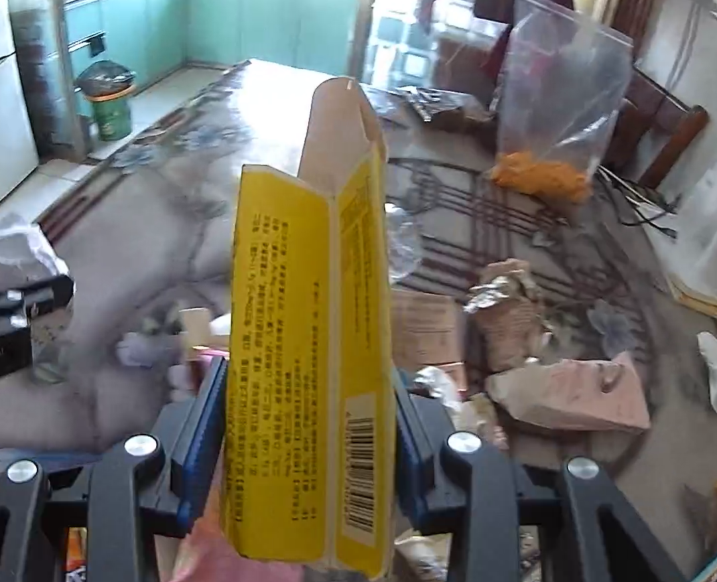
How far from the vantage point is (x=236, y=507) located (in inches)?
3.57

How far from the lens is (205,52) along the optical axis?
7.907 ft

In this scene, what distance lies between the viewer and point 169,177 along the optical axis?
401 mm

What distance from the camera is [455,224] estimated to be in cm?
43.6

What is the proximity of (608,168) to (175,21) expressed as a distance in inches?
104.66

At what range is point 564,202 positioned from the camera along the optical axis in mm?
524

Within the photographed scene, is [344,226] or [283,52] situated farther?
[283,52]

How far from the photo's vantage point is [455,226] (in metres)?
0.434

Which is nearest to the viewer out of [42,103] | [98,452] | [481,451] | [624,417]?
[481,451]

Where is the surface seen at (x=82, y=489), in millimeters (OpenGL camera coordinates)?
(-53, -42, -62)

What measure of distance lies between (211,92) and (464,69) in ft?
2.523

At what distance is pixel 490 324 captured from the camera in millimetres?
299

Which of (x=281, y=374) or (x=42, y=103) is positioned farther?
(x=42, y=103)

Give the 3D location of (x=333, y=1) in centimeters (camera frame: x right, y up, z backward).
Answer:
(-9.7, 174.6, -204.9)

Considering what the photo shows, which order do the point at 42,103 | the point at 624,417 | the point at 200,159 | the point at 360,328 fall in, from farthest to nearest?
1. the point at 42,103
2. the point at 200,159
3. the point at 624,417
4. the point at 360,328

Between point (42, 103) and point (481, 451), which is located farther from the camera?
point (42, 103)

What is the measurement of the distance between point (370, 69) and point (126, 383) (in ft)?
3.767

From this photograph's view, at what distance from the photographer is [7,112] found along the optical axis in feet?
3.707

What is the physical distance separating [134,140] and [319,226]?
44.9 centimetres

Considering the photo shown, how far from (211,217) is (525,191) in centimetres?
39.7

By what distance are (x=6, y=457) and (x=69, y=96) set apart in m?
1.803

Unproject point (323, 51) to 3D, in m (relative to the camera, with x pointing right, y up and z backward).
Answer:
(-0.182, 1.518, -2.308)

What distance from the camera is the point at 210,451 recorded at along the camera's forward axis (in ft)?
0.277
